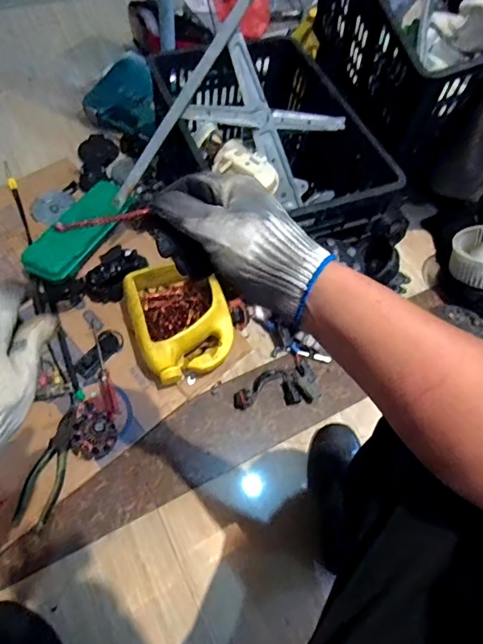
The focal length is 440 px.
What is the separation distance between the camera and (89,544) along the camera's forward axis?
711 mm

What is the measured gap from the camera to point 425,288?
103.5 centimetres

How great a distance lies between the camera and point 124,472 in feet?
2.506

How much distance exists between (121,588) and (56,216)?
774 mm

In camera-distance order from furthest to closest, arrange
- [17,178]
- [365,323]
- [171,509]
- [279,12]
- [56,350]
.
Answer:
1. [279,12]
2. [17,178]
3. [56,350]
4. [171,509]
5. [365,323]

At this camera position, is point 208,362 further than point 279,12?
No

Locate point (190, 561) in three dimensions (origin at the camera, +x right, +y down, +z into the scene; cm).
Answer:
(-8.3, 38.6, 71.1)

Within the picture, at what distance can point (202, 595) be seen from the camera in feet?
2.259

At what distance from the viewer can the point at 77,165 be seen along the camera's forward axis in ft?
3.569

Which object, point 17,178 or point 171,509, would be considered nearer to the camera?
point 171,509

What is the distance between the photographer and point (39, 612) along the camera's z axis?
64.7 centimetres

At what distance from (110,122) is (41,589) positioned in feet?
3.392

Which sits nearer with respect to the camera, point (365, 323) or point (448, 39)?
point (365, 323)

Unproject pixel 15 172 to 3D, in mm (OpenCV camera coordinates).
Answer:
(-561, -372, 1067)

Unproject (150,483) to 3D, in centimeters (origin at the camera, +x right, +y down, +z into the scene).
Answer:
(-15.9, 28.0, 76.2)

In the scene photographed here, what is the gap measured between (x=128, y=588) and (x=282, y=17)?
146.3 centimetres

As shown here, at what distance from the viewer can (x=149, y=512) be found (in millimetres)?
738

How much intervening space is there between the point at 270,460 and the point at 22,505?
419 mm

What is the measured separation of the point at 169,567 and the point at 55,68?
138.4cm

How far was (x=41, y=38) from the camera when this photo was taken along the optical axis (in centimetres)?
137.7

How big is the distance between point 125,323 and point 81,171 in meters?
0.462

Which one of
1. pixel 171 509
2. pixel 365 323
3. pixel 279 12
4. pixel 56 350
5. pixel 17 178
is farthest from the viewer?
pixel 279 12

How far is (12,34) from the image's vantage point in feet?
4.473
